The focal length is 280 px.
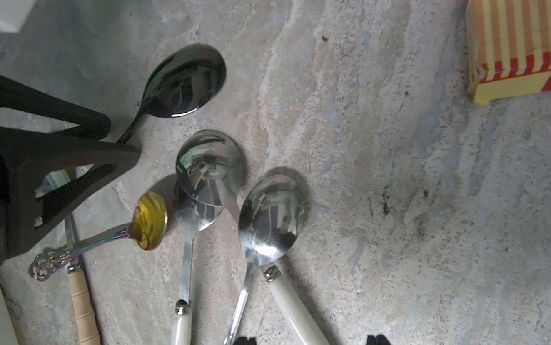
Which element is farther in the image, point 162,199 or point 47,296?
point 47,296

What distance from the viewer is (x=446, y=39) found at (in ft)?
0.416

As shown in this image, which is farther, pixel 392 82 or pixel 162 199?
pixel 162 199

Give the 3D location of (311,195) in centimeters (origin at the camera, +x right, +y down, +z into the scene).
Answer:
(2.1, 1.2, 15.2)

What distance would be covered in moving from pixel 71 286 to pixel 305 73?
0.227 m

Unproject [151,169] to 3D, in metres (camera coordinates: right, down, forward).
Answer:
(-0.082, -0.001, 0.201)

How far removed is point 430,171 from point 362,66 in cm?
6.0

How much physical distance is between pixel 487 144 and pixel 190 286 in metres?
0.183

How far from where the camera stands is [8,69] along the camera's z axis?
26.8 cm

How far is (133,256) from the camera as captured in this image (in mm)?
207

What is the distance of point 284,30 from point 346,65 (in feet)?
0.138

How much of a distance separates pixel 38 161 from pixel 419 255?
0.194 metres

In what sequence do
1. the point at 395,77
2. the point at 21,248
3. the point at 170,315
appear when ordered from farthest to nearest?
the point at 170,315 > the point at 21,248 > the point at 395,77

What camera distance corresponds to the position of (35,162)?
0.502 feet

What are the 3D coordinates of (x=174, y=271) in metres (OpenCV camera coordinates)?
(-0.066, 0.062, 0.191)

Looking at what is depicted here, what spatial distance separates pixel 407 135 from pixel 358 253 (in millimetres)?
60

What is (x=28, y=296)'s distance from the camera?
10.06 inches

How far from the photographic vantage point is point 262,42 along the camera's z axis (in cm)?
16.8

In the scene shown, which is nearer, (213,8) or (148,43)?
(213,8)

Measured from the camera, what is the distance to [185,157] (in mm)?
176

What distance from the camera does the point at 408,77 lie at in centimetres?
13.3

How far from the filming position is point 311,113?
0.505 feet

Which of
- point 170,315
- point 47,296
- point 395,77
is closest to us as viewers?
point 395,77
